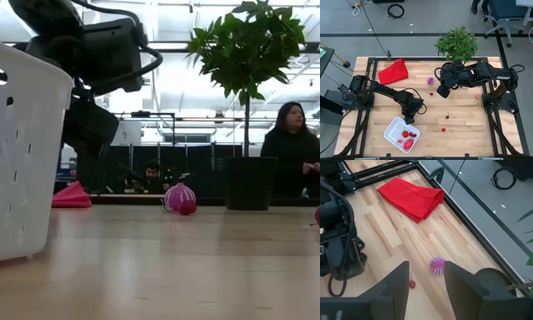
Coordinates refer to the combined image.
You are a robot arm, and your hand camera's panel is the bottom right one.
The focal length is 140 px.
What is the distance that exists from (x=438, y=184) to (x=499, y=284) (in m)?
0.459

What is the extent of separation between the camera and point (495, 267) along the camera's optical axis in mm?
526

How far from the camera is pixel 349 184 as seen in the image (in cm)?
54.6

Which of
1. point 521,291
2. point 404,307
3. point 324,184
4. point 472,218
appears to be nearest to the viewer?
point 404,307

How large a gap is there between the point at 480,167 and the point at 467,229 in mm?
1939

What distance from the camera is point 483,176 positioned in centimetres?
205.6

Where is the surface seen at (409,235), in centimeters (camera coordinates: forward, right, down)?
(52.6, -6.2, -1.5)

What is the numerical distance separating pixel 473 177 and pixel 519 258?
1.178m

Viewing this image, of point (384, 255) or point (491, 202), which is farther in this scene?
point (491, 202)

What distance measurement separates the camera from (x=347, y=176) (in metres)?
0.549

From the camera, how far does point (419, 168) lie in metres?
0.678

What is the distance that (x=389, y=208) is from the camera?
56.5 cm

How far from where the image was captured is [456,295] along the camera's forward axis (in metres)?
0.084

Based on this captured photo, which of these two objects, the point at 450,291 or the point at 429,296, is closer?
the point at 450,291

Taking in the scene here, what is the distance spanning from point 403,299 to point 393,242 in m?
0.442

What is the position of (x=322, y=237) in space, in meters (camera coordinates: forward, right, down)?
(0.245, -0.187, -0.005)

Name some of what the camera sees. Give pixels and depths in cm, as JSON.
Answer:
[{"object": "spiky purple ball", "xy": [437, 265], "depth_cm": 45.2}]

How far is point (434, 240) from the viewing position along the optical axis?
53.3cm
